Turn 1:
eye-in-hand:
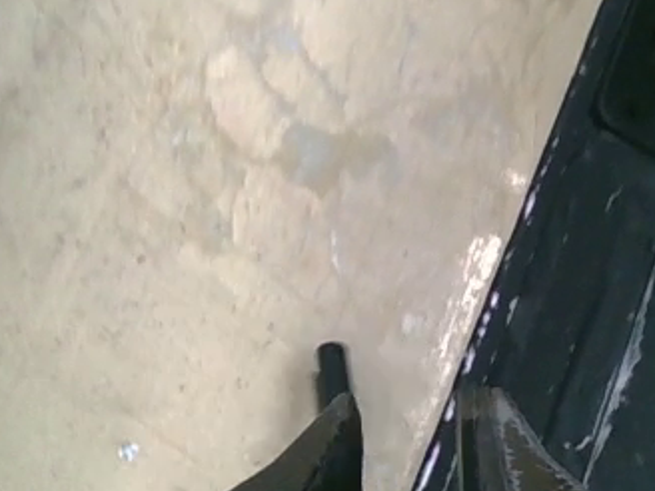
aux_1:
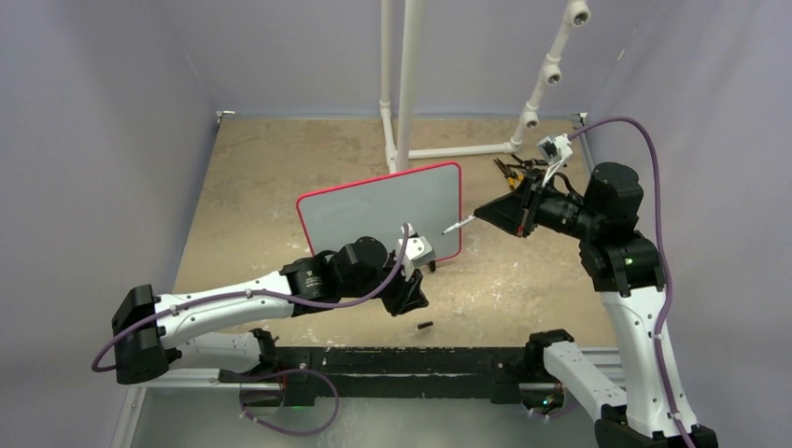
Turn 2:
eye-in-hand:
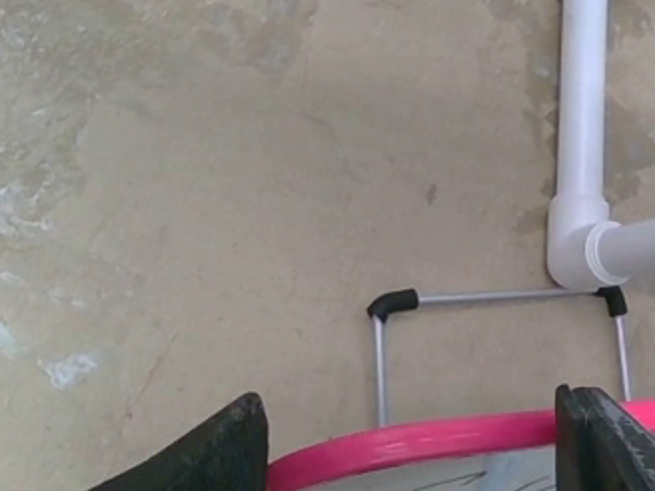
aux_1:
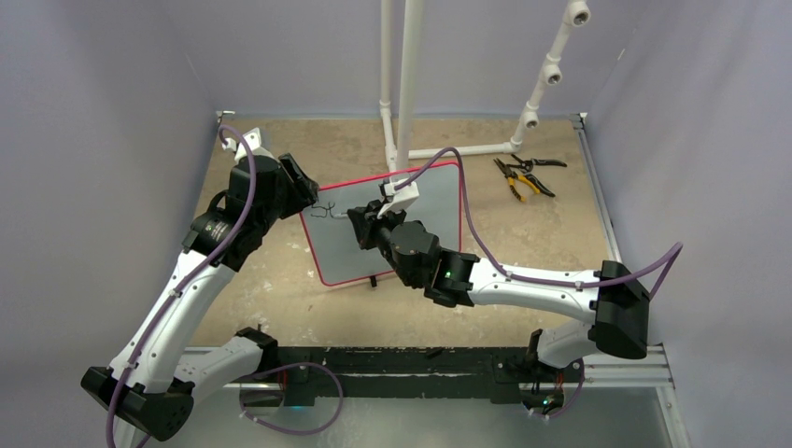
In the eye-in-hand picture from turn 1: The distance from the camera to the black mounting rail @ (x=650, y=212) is 350 mm.
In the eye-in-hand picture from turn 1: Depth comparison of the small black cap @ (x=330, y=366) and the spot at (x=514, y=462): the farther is the small black cap @ (x=330, y=366).
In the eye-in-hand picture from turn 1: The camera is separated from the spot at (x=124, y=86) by 323 mm.
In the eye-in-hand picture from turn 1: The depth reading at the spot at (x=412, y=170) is 338 mm.
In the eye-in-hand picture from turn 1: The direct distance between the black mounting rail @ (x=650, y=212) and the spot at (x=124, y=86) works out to 214 mm.
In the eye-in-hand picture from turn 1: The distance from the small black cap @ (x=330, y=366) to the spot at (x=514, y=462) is 211 mm.
